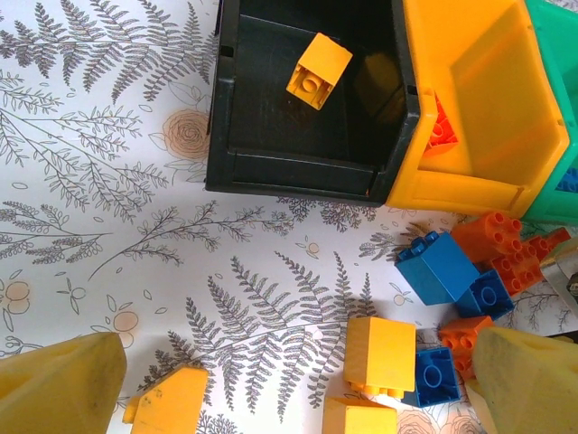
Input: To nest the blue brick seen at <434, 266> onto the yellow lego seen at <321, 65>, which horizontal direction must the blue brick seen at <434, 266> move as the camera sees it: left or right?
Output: left
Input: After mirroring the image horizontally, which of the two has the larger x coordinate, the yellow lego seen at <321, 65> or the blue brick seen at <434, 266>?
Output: the yellow lego
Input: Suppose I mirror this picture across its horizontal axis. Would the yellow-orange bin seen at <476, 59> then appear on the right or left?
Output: right
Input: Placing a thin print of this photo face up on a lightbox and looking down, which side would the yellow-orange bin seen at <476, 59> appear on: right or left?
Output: right
